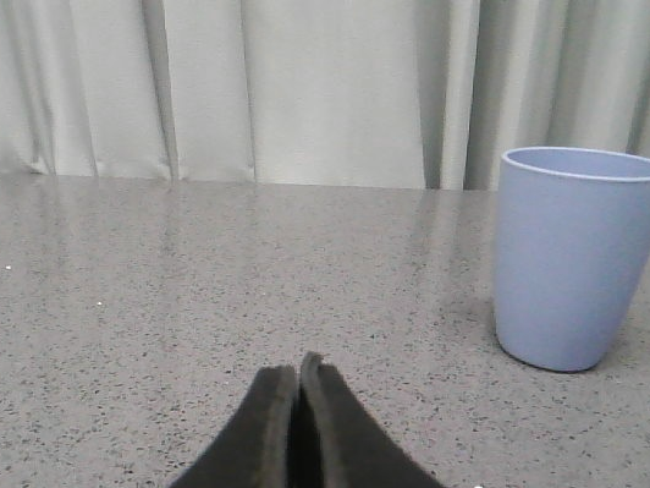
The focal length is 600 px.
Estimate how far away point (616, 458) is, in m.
0.251
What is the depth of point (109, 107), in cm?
65.9
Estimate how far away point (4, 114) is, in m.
0.671
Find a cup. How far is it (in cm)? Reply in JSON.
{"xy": [578, 214], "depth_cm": 27.2}
